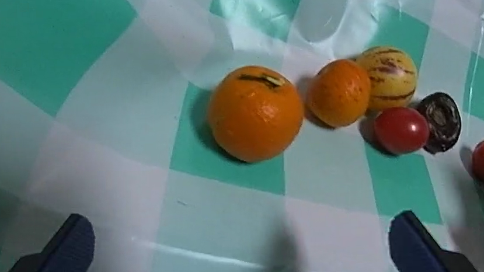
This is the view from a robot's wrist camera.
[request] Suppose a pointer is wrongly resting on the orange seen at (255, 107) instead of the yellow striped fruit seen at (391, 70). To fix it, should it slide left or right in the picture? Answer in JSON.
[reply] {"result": "right"}
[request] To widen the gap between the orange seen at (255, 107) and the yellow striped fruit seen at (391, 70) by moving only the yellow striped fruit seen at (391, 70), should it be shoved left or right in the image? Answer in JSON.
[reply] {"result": "right"}
